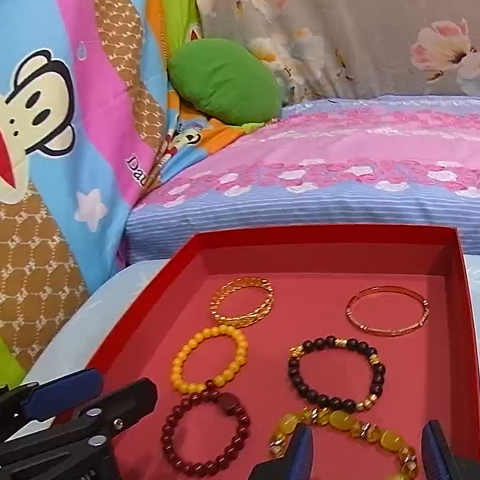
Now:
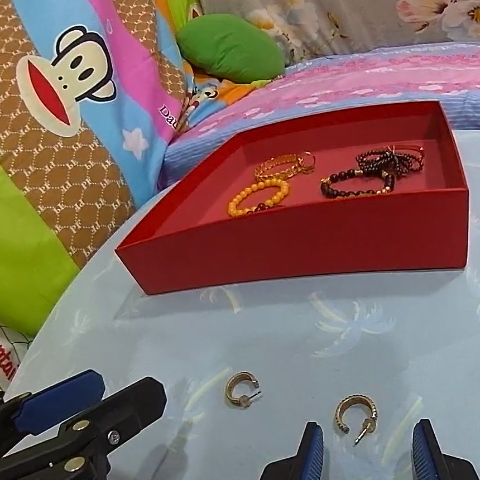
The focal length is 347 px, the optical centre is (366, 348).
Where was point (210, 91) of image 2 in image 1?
[192, 134]
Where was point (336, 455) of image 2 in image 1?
out of view
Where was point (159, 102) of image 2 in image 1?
[128, 152]
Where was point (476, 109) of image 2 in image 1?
out of view
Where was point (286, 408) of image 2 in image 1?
out of view
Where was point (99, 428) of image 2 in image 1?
on the gripper
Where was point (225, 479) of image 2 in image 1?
out of view
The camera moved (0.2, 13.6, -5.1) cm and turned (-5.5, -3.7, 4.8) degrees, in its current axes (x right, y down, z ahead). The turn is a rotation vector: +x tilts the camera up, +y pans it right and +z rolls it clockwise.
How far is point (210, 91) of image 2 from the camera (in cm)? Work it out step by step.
In image 1: (192, 134)
Lens distortion: too large to triangulate
Depth by eye: about 59.2 cm
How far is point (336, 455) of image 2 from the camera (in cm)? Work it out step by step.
In image 1: out of view, so can't triangulate
Depth by eye: about 13.6 cm
